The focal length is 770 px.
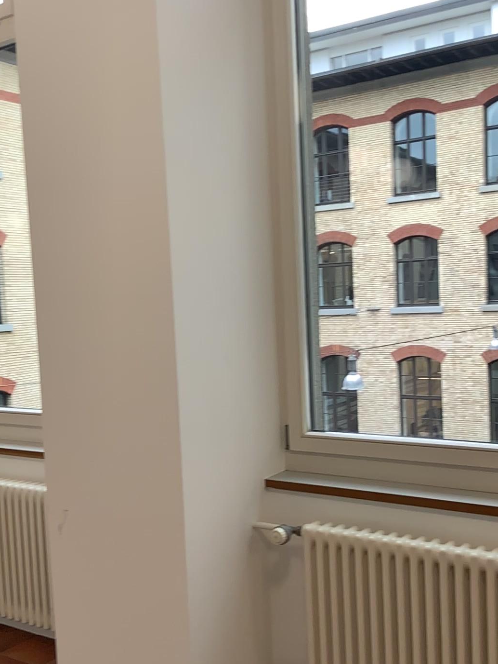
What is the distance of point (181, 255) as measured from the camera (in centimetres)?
229

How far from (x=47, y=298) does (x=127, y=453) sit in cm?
58

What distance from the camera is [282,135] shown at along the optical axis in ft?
8.50

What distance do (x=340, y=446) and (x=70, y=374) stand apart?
37.3 inches

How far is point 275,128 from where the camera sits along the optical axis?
8.51 ft

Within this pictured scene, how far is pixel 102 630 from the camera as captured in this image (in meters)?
2.58

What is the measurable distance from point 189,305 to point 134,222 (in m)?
0.30

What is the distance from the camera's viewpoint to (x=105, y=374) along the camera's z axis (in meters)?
2.48

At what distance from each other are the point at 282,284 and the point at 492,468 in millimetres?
908

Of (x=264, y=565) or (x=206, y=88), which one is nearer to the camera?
(x=206, y=88)

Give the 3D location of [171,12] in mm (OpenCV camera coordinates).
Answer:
(-225, -924, 2247)

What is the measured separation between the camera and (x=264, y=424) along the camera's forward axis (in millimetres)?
2660

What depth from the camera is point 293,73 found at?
261 centimetres

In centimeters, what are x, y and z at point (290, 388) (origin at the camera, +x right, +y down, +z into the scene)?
(14, 20, 267)

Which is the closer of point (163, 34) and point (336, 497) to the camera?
point (163, 34)

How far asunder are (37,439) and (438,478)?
6.54ft

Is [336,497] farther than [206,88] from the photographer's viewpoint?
Yes

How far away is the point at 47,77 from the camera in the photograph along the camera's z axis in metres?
2.56

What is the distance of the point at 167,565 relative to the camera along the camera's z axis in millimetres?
2353

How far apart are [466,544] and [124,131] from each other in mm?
1599

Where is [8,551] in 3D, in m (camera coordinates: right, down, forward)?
(-1.05, 0.96, 3.38)
